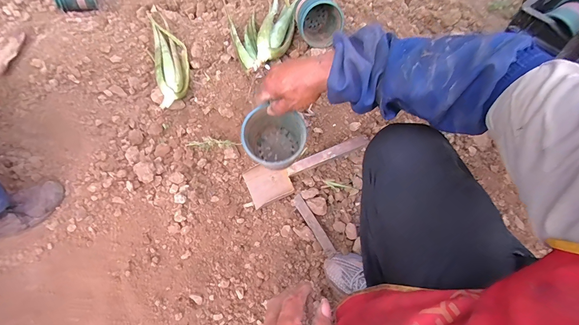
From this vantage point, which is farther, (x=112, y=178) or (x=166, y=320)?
(x=112, y=178)

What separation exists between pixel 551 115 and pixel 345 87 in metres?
0.211

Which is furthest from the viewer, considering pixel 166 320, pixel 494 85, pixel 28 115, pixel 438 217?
pixel 28 115

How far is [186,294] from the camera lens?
2.088ft

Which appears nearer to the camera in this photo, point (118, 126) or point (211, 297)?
point (211, 297)

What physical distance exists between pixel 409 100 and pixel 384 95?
1.20 inches

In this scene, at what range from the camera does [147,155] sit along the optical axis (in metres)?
0.750

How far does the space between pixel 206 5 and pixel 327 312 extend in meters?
0.891

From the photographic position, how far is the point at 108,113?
761 mm

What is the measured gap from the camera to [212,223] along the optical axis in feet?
2.225

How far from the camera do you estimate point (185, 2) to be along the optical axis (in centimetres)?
91.4

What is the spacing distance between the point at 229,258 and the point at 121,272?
0.771 feet

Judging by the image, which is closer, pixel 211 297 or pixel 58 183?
pixel 211 297

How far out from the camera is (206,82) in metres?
0.758

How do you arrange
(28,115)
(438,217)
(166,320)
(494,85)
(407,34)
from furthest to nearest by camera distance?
(28,115)
(407,34)
(166,320)
(438,217)
(494,85)

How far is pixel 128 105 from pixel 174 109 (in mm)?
124

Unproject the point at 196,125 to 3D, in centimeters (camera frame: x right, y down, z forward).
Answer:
(-23.3, -9.3, 76.5)

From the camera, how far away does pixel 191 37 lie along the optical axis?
2.671ft

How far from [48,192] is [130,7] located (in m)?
0.625

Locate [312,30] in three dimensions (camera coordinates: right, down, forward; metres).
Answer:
(0.055, -0.313, 0.716)

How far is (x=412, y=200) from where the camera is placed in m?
0.389

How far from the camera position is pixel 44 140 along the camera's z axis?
0.776m

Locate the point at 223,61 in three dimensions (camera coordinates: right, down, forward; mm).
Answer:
(-165, -256, 770)
